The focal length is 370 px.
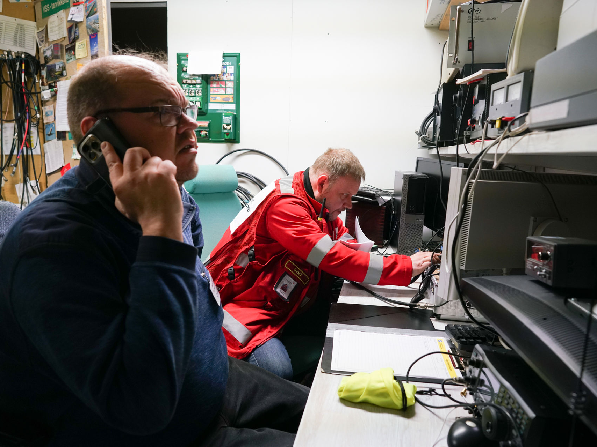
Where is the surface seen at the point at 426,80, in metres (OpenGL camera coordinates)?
(0.93, 1.03, -2.65)

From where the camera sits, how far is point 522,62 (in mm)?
793

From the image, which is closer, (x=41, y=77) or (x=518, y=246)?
(x=518, y=246)

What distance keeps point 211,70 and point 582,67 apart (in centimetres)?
275

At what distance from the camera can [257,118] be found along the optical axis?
290 cm

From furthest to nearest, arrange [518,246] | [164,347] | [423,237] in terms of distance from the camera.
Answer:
[423,237]
[518,246]
[164,347]

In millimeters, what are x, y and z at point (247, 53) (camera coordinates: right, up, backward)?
(-383, 1295, -2830)

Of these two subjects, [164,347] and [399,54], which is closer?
[164,347]

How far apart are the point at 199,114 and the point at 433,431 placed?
271 centimetres

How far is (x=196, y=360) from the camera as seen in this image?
0.87 m

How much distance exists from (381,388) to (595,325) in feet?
1.40

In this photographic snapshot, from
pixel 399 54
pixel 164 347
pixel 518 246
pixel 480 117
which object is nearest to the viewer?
pixel 164 347

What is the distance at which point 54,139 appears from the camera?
247cm

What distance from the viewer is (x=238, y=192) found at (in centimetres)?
295

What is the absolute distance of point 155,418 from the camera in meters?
0.64

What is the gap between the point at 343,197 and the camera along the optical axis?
1.75m

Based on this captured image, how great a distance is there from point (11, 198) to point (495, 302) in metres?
3.06

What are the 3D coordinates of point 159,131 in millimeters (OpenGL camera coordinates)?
(-306, 203, -829)

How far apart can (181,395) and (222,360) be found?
0.58 feet

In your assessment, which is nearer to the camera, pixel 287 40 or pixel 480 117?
pixel 480 117

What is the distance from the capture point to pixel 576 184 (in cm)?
93

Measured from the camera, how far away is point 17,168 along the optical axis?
2598mm

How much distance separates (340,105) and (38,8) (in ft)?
6.71
